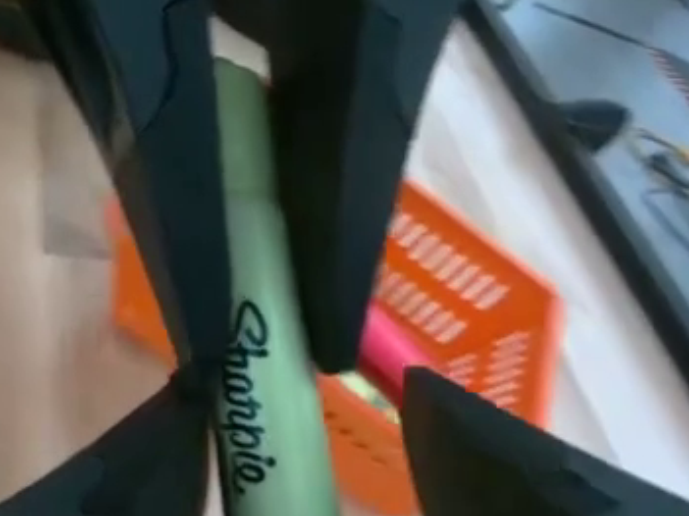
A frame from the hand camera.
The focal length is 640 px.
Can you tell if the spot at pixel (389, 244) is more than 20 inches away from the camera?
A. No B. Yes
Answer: A
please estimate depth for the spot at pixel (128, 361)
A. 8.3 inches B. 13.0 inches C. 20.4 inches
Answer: A
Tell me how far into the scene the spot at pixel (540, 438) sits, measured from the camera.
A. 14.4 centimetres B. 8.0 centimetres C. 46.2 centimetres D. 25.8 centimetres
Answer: B
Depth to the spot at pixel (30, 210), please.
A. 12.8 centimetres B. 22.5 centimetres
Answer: B
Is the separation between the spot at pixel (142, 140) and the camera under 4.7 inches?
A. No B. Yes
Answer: B
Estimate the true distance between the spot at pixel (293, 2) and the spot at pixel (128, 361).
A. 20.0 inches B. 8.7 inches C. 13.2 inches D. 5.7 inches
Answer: D
